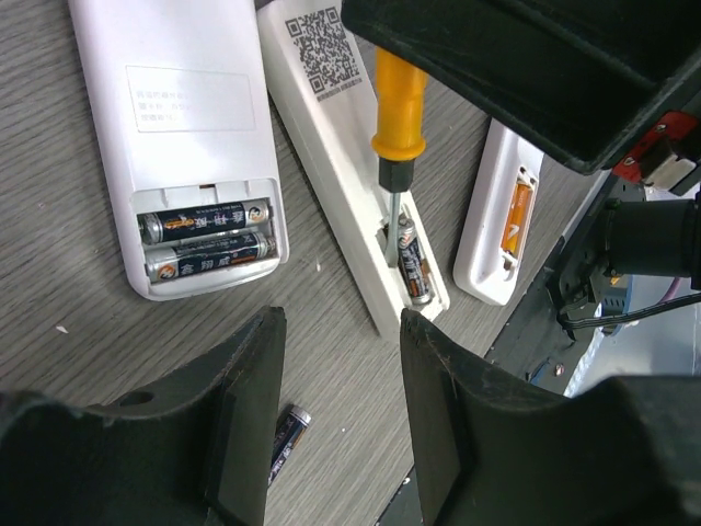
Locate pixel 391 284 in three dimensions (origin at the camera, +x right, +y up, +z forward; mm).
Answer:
(18, -8, 190)

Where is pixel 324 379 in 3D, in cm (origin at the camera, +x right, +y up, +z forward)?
(-1.2, -5.1, 19.1)

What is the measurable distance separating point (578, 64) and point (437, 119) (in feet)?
0.439

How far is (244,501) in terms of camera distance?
91mm

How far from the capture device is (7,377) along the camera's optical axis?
0.387 ft

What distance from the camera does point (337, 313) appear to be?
0.194m

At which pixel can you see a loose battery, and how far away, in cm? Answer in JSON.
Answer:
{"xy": [288, 438], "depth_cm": 17.1}

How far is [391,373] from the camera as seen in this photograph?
21.9 cm

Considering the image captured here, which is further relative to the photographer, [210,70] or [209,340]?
[209,340]

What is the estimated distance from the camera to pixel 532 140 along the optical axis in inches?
4.41

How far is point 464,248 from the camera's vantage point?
0.239m

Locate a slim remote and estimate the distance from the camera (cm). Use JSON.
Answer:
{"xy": [340, 164], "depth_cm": 16.4}

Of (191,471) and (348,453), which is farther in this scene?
(348,453)

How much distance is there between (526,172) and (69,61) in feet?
0.746

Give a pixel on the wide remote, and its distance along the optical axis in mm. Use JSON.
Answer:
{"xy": [182, 132], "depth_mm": 129}

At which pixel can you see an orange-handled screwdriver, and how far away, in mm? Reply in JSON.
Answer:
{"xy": [400, 104], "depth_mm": 135}

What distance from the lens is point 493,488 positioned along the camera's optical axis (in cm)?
6.2

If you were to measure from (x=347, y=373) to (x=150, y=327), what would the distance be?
9.2 centimetres

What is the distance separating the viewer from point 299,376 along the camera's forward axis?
18.2cm

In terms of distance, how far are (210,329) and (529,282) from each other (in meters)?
0.235

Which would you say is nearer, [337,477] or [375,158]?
[375,158]
